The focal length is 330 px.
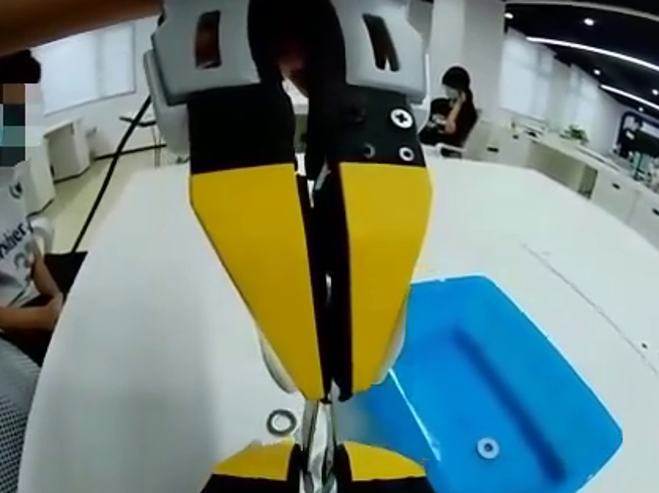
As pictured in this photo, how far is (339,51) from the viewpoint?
7.7cm

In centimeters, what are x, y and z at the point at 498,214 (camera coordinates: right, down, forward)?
(28.9, -6.2, 52.0)

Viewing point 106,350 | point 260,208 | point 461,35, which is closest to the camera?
point 260,208

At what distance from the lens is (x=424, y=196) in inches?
2.76

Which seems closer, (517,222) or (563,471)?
(563,471)

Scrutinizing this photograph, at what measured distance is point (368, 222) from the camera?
0.07 metres

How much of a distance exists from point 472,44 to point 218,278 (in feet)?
14.93

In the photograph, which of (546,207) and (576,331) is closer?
(576,331)

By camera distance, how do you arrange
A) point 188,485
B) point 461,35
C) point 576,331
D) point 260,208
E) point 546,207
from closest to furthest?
point 260,208 → point 188,485 → point 576,331 → point 546,207 → point 461,35

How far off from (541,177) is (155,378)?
1.13 m

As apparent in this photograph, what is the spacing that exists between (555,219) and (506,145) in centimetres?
290.1

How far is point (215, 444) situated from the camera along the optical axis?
15.9 cm

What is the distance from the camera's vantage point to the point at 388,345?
66mm

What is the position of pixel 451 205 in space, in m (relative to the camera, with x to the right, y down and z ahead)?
(0.200, -0.072, 0.524)

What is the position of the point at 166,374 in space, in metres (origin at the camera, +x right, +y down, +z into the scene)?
(-0.113, 0.085, 0.199)

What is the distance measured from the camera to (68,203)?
8.031ft

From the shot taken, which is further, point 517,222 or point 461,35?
point 461,35

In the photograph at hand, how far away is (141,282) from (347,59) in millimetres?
294

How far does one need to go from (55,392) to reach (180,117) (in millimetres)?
231

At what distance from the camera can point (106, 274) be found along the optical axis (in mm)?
295

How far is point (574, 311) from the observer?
0.30 meters

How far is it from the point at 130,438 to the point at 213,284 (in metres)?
0.17

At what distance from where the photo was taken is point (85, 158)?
3.32 meters
